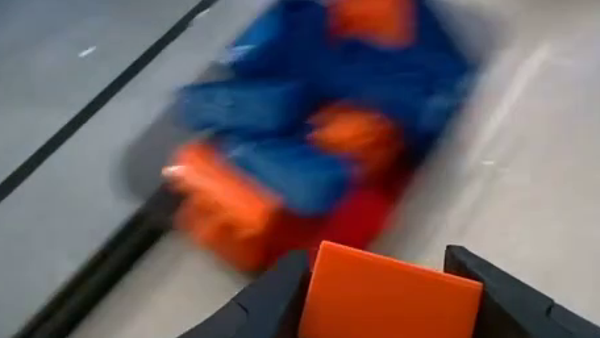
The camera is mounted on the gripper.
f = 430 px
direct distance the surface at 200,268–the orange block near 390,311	22.0 centimeters.
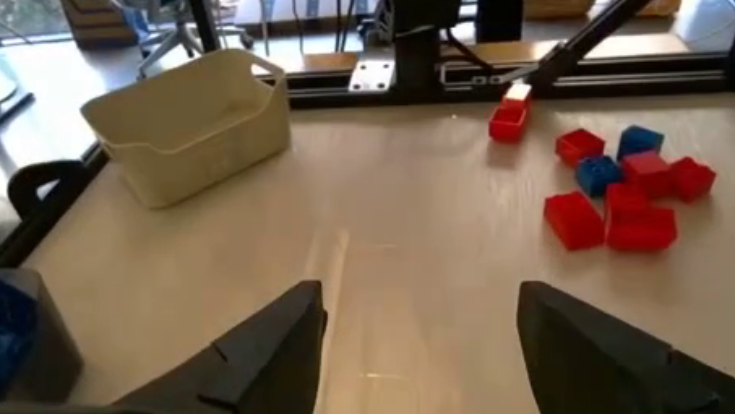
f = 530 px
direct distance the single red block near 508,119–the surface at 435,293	24.2 centimeters.
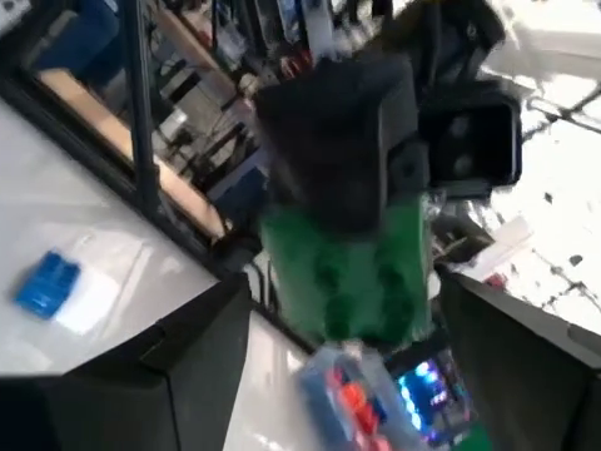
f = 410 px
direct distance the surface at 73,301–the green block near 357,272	32.9 centimeters.
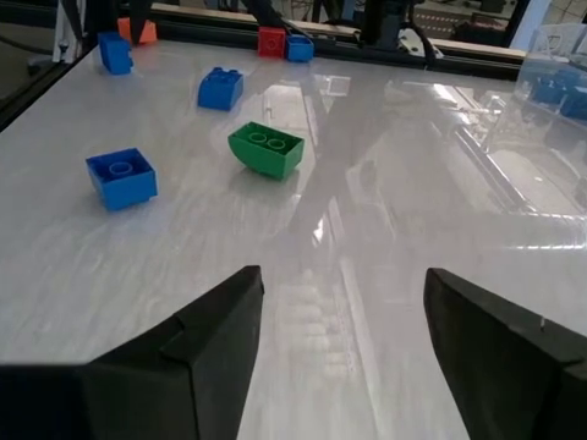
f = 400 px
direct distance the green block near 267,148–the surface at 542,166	26.6 centimeters.
